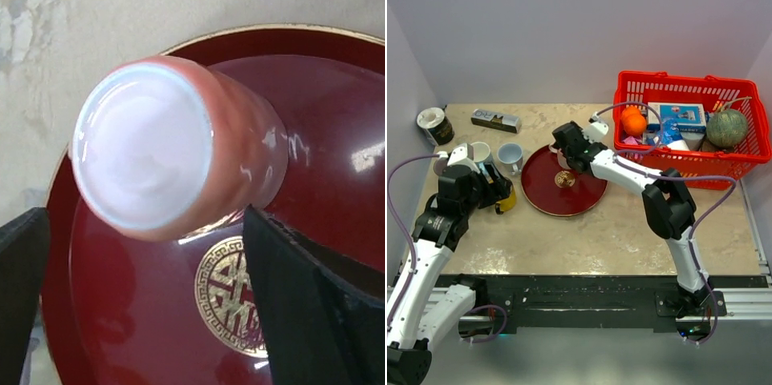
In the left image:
**Question:** If you want to line up with the dark red plate at (350, 151), is it a left or a right move?
**Answer:** right

**Question:** how far do the fingers have to go forward to get to the dark red plate at (350, 151)
**Answer:** 0.062 m

